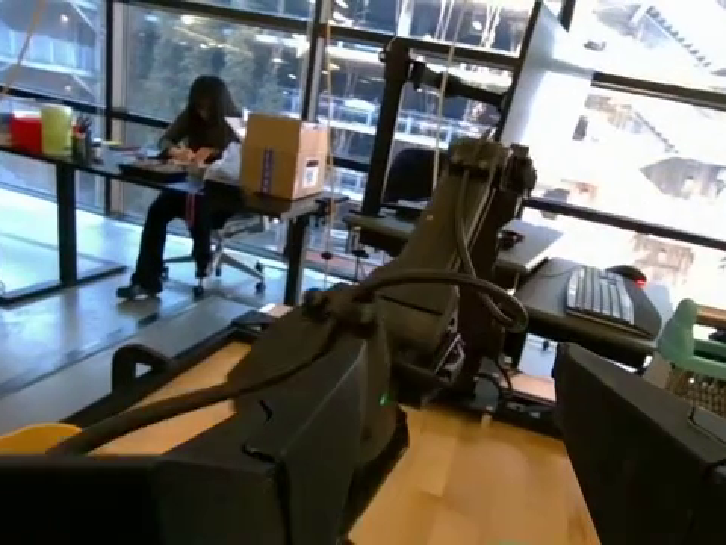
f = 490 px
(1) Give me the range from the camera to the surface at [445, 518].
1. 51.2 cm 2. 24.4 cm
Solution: 1. 51.2 cm
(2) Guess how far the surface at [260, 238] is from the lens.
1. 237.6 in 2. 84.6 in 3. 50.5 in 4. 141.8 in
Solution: 4. 141.8 in
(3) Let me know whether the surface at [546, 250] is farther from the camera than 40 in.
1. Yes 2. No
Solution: 1. Yes
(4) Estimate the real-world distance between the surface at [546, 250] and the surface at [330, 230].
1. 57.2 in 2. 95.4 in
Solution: 1. 57.2 in
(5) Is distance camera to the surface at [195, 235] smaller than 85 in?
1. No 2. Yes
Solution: 1. No
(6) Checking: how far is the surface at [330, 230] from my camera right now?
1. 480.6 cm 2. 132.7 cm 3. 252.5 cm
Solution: 3. 252.5 cm
